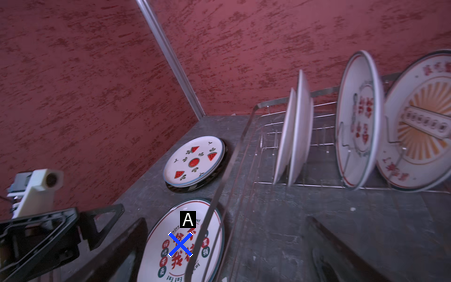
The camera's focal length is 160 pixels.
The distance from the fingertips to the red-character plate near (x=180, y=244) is 11.8 in.
